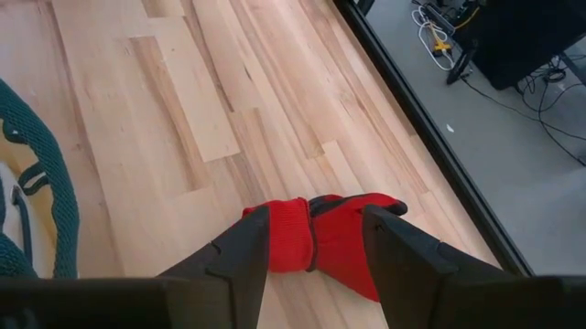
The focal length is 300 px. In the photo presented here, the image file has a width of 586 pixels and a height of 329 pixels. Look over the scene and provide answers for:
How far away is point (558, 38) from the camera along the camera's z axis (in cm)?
175.1

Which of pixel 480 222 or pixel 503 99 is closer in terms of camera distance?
pixel 480 222

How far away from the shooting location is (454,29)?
82.92 inches

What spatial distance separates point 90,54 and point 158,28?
0.084 meters

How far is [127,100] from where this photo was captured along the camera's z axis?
30.9 centimetres

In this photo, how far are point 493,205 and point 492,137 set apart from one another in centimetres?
47.8

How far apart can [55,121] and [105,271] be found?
152mm

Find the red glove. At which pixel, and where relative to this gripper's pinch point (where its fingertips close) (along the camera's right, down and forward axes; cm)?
[322,239], offset (1.8, 4.7, 15.6)

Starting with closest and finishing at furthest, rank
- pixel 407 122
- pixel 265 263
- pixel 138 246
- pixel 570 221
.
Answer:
pixel 265 263 → pixel 138 246 → pixel 407 122 → pixel 570 221

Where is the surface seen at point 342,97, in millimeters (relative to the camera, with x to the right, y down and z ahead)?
(72, -95, 406)

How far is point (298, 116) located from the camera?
0.369 m

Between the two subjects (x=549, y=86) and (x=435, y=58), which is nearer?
(x=435, y=58)

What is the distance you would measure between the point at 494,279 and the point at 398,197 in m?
0.321

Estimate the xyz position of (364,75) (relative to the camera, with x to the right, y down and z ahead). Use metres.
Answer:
(0.111, -0.135, 0.438)

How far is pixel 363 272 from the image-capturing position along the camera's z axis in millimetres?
261

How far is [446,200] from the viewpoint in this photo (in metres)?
0.387

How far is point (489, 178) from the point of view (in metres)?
1.677

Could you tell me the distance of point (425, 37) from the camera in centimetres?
205.7
